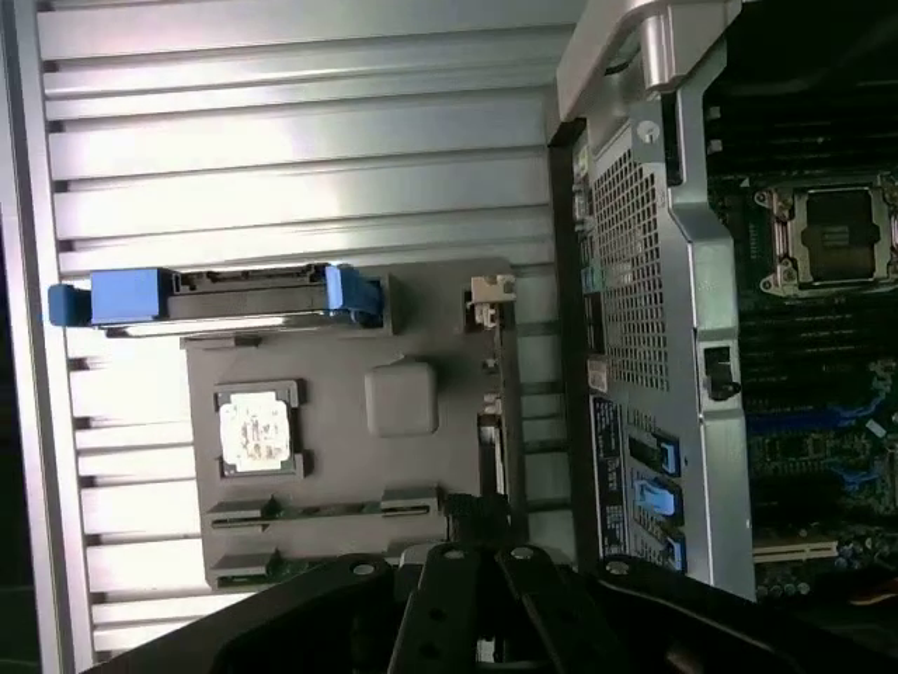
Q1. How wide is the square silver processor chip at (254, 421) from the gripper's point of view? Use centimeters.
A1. 4.5 centimeters

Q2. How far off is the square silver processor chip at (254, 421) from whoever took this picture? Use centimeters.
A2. 35.1 centimeters

